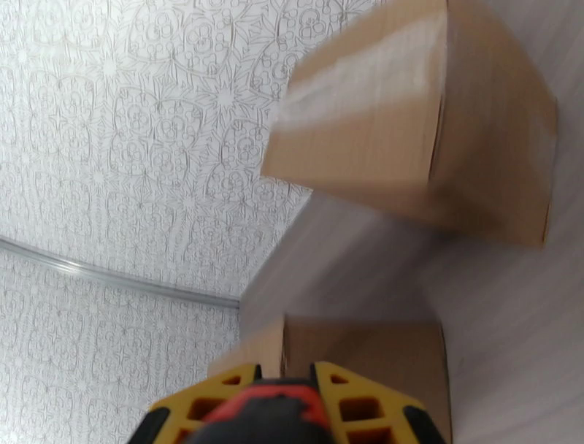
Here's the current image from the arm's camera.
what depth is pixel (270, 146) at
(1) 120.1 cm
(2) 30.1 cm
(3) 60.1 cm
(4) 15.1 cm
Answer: (2)
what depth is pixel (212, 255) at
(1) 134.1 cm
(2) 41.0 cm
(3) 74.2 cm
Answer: (3)
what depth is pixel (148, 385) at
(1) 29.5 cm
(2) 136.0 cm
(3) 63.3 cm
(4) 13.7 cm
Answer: (3)
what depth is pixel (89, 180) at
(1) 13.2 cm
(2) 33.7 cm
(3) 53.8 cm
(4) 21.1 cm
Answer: (3)
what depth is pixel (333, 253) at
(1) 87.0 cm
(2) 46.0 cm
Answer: (2)
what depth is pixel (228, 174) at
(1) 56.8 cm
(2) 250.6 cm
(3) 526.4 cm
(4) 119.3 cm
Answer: (1)
